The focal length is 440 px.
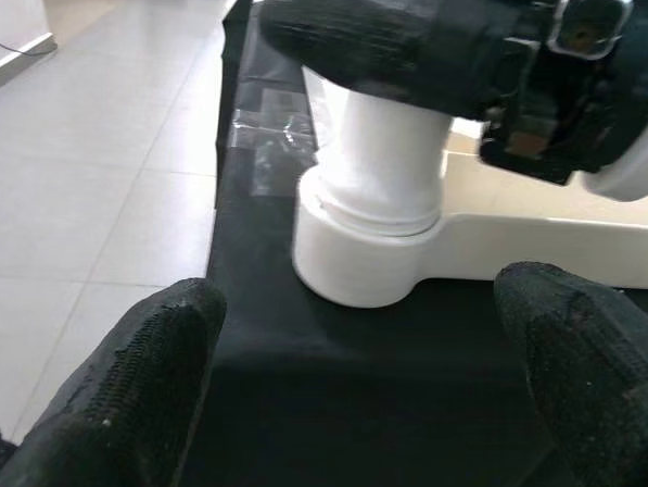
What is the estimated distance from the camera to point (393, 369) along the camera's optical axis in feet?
0.505

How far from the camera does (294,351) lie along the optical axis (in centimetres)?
15.0

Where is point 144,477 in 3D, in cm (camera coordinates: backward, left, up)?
(-6.1, 2.5, -3.2)

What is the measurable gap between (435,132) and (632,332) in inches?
3.12

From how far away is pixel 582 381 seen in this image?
6.7 centimetres

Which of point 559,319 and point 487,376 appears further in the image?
point 487,376

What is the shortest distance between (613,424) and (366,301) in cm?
11.0

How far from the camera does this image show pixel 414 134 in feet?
0.412

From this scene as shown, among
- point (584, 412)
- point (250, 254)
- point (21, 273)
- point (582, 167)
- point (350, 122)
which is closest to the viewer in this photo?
point (584, 412)

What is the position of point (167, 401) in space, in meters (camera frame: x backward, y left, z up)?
(-0.068, 0.024, -0.025)

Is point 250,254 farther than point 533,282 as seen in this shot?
Yes

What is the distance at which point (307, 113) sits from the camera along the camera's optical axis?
301 millimetres

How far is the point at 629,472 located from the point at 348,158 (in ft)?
0.371

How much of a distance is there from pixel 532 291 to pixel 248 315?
101 mm

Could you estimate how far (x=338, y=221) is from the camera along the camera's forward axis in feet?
0.510

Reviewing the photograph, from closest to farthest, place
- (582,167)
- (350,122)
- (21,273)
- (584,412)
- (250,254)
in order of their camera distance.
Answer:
(584,412) → (582,167) → (350,122) → (250,254) → (21,273)

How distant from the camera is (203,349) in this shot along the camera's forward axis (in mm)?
83

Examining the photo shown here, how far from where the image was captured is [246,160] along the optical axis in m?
0.239

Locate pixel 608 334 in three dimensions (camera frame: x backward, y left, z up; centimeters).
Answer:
(-6.4, -4.2, -1.4)

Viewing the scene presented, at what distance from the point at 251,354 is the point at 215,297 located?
59 mm

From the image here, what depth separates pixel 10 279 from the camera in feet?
2.849

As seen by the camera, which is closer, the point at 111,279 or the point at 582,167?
the point at 582,167
